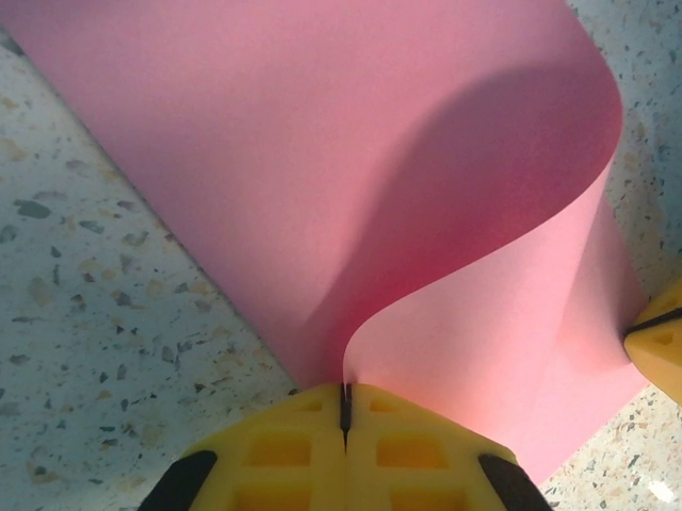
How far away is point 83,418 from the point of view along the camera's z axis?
0.081 metres

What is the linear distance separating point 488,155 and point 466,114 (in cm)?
1.1

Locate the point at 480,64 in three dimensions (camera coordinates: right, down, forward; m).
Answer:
(0.031, -0.043, 0.092)

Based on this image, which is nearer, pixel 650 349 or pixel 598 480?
pixel 650 349

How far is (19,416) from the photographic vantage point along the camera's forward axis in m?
0.077

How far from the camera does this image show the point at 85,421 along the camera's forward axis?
3.20 inches

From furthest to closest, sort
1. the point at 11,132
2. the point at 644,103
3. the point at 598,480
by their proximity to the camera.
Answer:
the point at 598,480
the point at 644,103
the point at 11,132

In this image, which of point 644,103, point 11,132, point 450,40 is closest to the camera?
point 11,132

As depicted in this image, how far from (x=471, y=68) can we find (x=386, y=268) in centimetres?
4.9

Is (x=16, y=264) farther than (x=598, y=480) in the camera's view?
No

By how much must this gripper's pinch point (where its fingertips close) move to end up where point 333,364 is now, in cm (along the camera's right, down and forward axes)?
(-0.3, -0.9, 0.3)

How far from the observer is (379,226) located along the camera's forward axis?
0.303ft

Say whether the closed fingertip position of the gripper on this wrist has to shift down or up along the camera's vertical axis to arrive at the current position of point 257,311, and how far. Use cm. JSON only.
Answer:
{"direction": "up", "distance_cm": 2.2}

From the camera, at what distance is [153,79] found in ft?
0.239

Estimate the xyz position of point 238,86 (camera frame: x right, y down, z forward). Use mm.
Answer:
(-19, -32, 78)

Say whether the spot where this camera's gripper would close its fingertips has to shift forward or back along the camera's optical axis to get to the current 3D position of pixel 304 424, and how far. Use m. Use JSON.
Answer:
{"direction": "back", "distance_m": 0.022}

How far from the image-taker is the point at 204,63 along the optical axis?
7.5 cm

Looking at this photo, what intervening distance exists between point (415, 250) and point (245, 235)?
3.9cm

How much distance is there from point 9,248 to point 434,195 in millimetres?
84

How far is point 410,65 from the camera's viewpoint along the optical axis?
0.087 m

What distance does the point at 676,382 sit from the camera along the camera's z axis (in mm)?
109

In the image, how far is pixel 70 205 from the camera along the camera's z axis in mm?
73

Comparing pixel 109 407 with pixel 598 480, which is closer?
pixel 109 407

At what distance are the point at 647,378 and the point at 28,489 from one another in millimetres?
161

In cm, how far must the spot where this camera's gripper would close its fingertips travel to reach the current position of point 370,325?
1.9

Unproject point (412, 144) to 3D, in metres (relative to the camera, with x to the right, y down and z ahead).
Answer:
(0.016, -0.024, 0.091)

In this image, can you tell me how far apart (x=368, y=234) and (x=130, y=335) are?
5.3 cm
